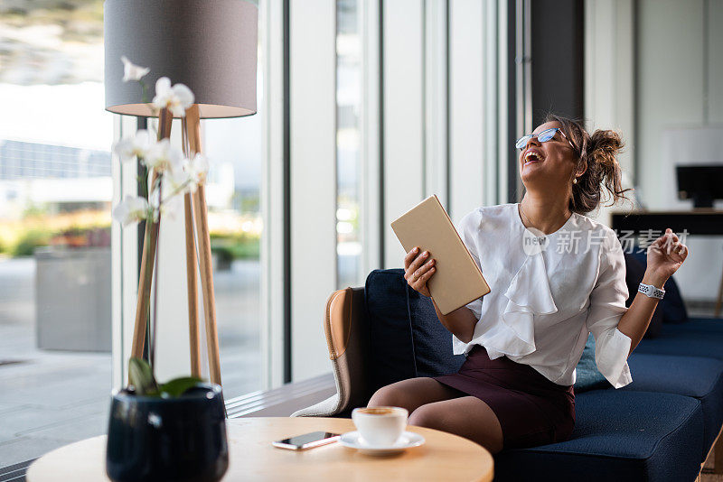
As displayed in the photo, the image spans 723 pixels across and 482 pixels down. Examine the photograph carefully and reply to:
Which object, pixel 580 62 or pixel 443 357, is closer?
pixel 443 357

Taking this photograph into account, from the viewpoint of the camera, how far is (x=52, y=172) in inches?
84.2

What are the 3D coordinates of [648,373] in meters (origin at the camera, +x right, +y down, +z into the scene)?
(1.06, 0.49, 2.82)

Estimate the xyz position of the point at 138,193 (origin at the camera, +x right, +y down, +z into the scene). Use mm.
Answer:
(-670, -143, 2301)

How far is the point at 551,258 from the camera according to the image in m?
1.96

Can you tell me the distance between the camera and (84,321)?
224cm

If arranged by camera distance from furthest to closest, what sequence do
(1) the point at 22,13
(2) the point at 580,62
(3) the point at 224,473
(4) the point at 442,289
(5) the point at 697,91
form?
(5) the point at 697,91 → (2) the point at 580,62 → (1) the point at 22,13 → (4) the point at 442,289 → (3) the point at 224,473

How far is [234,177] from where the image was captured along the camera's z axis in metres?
2.90

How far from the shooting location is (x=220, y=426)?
1062mm

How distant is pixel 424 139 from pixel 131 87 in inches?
105

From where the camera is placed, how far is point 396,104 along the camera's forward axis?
3.88 metres

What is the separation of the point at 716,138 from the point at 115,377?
7.77 meters

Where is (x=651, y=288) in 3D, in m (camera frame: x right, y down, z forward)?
(0.69, 0.11, 1.83)

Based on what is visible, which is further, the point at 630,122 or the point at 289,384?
the point at 630,122

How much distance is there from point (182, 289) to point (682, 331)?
2.63 metres

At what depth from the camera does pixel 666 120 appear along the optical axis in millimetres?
8633

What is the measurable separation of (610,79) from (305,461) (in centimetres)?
782

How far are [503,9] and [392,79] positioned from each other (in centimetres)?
152

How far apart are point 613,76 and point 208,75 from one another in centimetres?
744

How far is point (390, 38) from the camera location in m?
3.84

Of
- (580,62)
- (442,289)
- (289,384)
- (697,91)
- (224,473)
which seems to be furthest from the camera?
(697,91)

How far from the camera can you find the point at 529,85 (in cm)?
491

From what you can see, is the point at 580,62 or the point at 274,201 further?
the point at 580,62
